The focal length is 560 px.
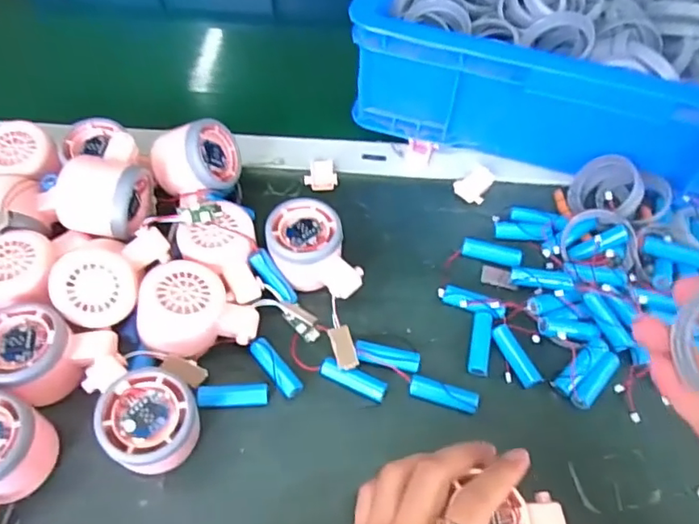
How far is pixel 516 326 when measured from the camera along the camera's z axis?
439mm

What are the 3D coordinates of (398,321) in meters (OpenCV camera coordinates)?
(0.039, 0.048, 0.447)

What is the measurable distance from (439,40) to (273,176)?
0.620ft

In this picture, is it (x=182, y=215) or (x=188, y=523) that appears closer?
(x=188, y=523)

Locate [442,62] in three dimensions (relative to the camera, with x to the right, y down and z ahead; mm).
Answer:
(77, -166, 460)

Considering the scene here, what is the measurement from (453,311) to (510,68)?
0.200m

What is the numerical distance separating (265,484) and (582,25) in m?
0.436

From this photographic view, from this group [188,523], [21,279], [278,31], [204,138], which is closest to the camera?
[188,523]

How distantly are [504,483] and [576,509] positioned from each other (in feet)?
0.308

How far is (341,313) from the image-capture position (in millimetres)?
443

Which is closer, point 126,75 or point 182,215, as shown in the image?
point 182,215

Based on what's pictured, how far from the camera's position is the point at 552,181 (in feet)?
1.715

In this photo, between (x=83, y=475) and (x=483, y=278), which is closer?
(x=83, y=475)

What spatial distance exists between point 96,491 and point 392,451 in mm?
198

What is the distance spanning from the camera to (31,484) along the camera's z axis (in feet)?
1.181

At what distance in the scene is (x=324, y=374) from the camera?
0.408m

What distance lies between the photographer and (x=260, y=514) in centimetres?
36.2

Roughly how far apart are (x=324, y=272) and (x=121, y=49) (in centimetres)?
50.1

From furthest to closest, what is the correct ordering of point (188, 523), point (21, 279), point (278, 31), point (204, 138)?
point (278, 31)
point (204, 138)
point (21, 279)
point (188, 523)

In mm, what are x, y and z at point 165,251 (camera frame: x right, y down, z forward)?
(-138, -8, 415)

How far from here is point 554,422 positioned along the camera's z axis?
40.1 centimetres

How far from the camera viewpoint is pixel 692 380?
272 mm

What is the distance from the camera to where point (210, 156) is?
457 millimetres
